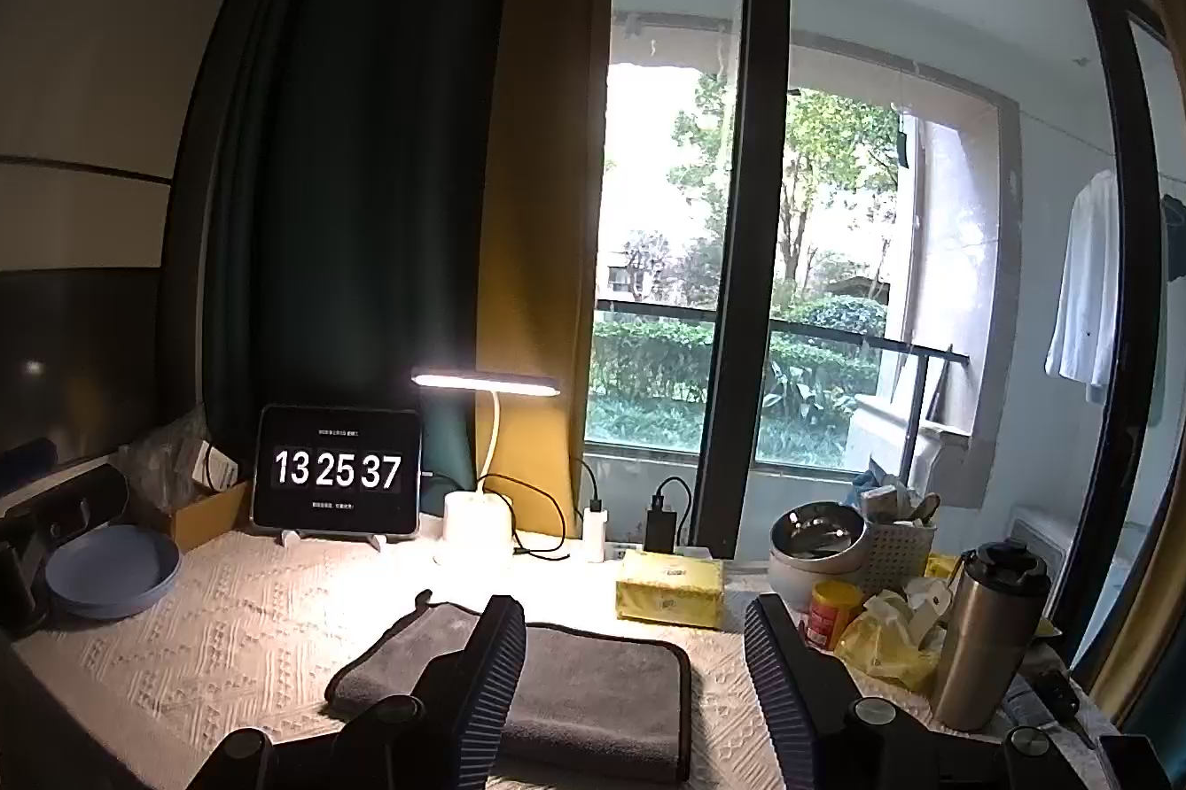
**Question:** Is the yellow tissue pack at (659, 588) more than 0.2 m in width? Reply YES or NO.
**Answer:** NO

